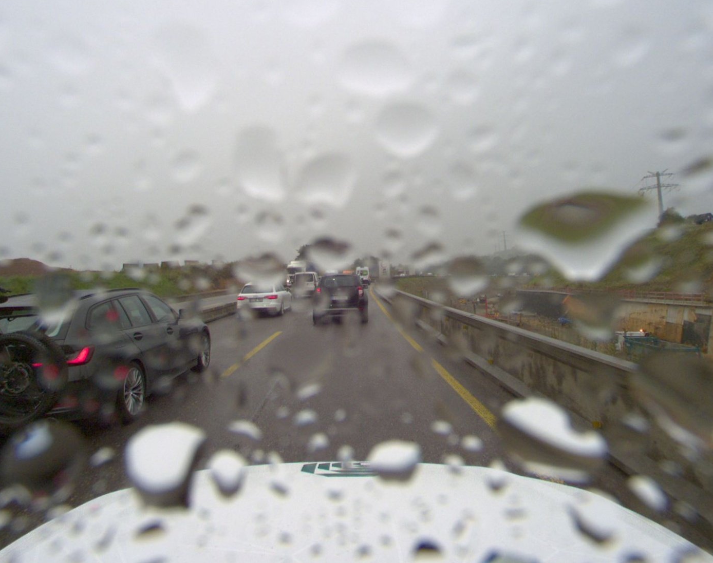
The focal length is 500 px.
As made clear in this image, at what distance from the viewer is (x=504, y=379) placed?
7.00 meters

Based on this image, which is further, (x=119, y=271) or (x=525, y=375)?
(x=119, y=271)

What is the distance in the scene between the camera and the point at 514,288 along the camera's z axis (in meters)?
7.10

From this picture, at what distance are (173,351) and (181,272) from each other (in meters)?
58.9

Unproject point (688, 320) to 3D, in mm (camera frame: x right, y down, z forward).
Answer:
(37001, 4264, 57723)

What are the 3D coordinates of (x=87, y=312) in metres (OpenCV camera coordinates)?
(-2.42, 0.27, 4.35)

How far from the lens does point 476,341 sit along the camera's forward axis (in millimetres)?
7894

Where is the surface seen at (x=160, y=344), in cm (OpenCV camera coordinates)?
(-243, 76, 604)

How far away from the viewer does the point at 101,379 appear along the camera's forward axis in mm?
4600

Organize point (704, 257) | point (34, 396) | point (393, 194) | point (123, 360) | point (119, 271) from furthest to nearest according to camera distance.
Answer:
point (704, 257), point (119, 271), point (393, 194), point (123, 360), point (34, 396)

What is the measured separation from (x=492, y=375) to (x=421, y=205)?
46131 millimetres

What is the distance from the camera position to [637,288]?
7843 centimetres

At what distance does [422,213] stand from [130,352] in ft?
160

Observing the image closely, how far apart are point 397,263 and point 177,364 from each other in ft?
153

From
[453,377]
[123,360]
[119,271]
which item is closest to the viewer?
[123,360]

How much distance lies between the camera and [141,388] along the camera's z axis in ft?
16.5

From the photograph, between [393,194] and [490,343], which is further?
[393,194]

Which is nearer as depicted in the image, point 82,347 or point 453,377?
point 82,347

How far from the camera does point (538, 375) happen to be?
5500mm

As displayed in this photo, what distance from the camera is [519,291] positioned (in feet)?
24.1

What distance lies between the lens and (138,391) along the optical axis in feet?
15.9

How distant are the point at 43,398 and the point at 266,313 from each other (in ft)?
49.3

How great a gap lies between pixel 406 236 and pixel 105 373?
49.0 meters
